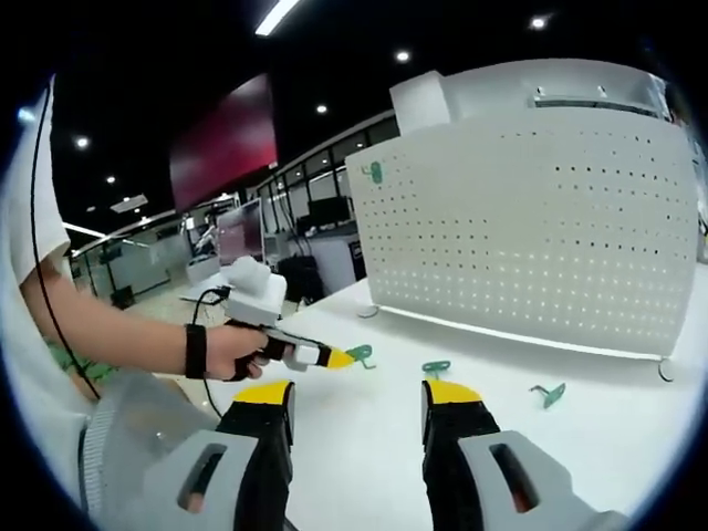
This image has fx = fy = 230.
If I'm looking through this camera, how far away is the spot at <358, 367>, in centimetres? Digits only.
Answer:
37.7
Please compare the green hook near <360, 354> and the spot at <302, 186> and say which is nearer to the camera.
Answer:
green hook near <360, 354>
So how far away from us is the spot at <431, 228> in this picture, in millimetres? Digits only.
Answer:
402
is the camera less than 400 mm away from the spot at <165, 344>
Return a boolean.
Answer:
true
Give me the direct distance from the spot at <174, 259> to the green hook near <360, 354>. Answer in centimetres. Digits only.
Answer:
610.0
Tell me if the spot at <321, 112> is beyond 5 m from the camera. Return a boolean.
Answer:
false
